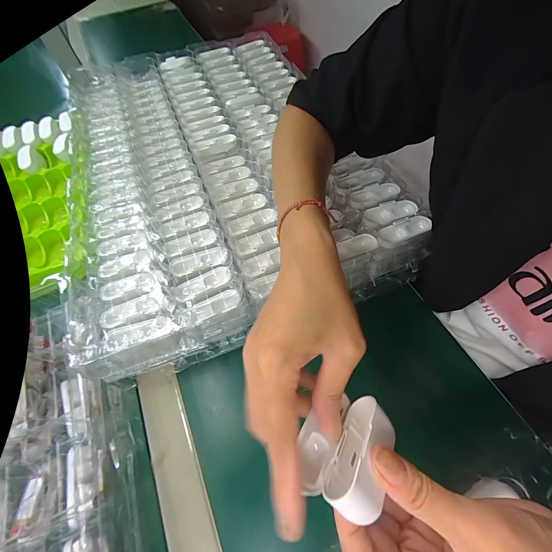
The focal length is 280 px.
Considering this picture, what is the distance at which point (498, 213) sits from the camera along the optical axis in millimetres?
175

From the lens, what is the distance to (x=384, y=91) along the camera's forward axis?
226mm

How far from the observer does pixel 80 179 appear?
37.9 centimetres

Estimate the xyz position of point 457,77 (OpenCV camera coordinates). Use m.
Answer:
(0.114, -0.125, 0.175)

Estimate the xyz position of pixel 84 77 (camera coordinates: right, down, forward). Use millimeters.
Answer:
(-365, -378, 531)

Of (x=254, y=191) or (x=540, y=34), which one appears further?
(x=254, y=191)

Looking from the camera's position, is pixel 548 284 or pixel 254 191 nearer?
pixel 548 284

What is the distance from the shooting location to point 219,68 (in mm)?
536

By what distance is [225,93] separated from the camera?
494mm

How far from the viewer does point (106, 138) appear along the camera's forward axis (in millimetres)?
458

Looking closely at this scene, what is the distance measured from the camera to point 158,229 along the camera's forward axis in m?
0.337

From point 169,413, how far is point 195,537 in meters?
0.106

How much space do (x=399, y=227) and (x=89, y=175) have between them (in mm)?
420

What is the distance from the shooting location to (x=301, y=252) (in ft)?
0.640

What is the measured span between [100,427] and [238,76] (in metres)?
0.594

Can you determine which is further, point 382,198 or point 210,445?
point 382,198

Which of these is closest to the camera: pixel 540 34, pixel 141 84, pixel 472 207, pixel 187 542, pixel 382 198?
pixel 540 34

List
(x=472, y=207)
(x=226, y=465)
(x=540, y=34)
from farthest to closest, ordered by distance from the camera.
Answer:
(x=226, y=465), (x=472, y=207), (x=540, y=34)

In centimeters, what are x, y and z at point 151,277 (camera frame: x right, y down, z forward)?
(-13.7, 0.2, 30.6)

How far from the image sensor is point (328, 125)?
0.273m

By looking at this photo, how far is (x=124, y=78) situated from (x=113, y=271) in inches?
17.33

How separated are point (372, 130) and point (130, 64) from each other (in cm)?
54.3

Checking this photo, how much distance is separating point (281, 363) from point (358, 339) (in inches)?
1.95
